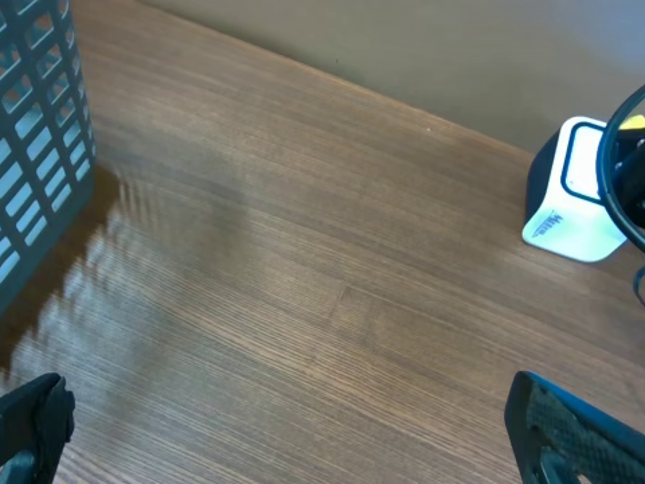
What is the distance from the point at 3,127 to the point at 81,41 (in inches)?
14.08

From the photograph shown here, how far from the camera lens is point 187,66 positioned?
0.54 m

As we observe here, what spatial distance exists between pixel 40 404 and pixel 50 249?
0.36 meters

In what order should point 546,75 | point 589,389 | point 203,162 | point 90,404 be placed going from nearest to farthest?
point 90,404 → point 589,389 → point 203,162 → point 546,75

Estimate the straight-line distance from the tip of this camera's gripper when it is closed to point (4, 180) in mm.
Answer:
285

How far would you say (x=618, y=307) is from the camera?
0.46m

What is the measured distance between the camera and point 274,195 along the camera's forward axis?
45.8 centimetres

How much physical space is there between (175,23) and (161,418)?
51.6 cm

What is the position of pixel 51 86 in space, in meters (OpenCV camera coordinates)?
(-0.189, -0.109, 0.289)

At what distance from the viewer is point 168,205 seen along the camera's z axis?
42.9 centimetres

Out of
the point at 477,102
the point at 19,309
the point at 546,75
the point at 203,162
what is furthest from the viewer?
the point at 477,102

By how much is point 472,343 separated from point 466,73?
12.65 inches

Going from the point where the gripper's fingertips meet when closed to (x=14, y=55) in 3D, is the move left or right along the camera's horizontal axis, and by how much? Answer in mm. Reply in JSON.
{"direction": "left", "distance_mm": 179}

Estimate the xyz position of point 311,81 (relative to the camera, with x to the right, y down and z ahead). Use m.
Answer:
(-0.016, -0.208, 0.566)

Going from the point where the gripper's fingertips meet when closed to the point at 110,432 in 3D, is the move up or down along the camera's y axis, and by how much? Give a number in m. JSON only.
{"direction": "down", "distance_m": 0.110}

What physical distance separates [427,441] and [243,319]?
18.1 centimetres

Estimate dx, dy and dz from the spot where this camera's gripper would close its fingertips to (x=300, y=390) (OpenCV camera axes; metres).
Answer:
(-0.011, 0.088, 0.263)

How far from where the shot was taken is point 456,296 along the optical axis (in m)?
0.43

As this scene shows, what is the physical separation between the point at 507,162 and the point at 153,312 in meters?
0.44

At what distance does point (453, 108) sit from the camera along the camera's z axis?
0.57 meters

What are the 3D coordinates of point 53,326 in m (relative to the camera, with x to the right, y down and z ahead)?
(-0.226, 0.070, 0.347)

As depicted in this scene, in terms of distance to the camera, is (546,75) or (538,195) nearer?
(538,195)

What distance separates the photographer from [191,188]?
0.44 meters

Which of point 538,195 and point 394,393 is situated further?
point 538,195

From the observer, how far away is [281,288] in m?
0.40

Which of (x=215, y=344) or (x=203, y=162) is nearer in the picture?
(x=215, y=344)

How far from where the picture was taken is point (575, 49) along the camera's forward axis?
47.1cm
